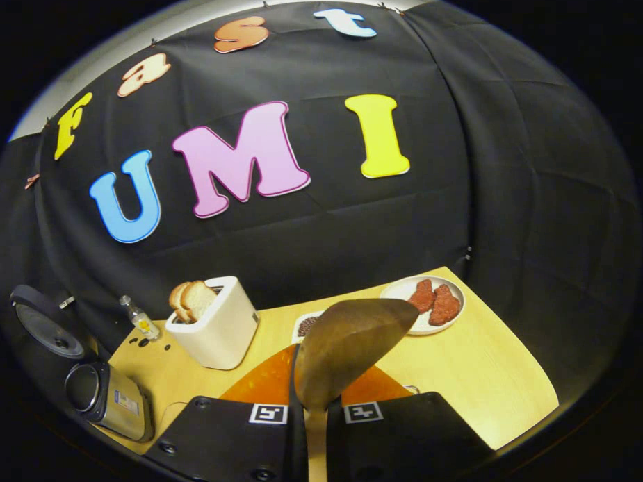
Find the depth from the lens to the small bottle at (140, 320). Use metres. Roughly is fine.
It's about 0.47m away.

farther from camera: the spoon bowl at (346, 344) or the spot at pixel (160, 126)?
Farther: the spot at pixel (160, 126)

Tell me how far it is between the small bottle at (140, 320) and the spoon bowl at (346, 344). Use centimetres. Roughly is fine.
74cm

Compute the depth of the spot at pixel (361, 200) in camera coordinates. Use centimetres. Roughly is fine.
65cm or so.

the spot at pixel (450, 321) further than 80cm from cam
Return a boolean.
False

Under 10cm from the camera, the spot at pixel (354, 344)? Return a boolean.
True

